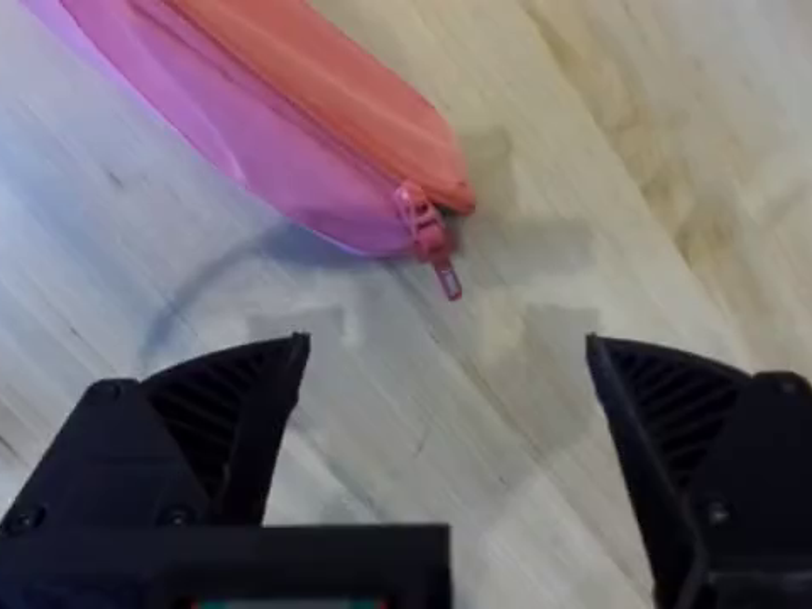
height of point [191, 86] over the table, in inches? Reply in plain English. Point [191, 86] is 3.3 in above the table.
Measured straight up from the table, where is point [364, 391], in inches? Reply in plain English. Measured up from the table, point [364, 391] is at 0.0 in.
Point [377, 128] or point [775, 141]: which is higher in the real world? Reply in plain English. The one that's higher is point [377, 128].
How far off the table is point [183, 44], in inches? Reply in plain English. Relative to the table, the height of point [183, 44] is 3.5 in.
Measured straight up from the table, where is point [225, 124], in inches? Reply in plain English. Measured up from the table, point [225, 124] is at 3.1 in.
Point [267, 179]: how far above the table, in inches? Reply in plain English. Relative to the table, the height of point [267, 179] is 2.7 in.
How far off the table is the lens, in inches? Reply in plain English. The camera is 12.6 in above the table.
